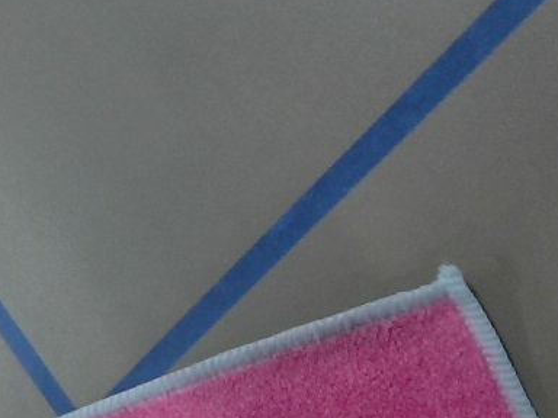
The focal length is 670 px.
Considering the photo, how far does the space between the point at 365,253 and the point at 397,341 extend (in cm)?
2.9

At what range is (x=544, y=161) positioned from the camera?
0.186 m

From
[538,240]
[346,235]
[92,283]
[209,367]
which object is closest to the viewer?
[538,240]

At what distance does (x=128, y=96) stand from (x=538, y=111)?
144 millimetres

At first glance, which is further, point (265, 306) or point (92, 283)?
point (92, 283)

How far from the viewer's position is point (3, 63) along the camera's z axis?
274mm

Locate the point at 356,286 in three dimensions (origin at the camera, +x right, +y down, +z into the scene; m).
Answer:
(0.025, 0.025, 0.215)

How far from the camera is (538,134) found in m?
0.186

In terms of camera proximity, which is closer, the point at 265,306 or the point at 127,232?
the point at 265,306

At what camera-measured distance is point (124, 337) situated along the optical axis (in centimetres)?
26.0

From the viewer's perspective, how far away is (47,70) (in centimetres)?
26.5

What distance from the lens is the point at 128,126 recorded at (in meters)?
0.250

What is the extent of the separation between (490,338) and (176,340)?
113 mm

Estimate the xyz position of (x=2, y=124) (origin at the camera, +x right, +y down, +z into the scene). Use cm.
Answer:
(-11.1, -3.4, 27.8)

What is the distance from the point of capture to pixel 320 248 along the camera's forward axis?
0.220m

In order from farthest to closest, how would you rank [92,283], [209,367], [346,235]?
[92,283] > [209,367] > [346,235]

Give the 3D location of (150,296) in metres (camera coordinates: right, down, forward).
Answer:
(-0.047, 0.032, 0.253)

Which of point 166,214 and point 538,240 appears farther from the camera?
point 166,214

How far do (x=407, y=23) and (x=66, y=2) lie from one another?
0.135m

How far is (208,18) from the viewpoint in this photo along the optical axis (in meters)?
0.230

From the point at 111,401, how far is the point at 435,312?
0.443 ft

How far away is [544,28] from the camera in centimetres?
18.2

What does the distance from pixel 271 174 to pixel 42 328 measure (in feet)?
0.400
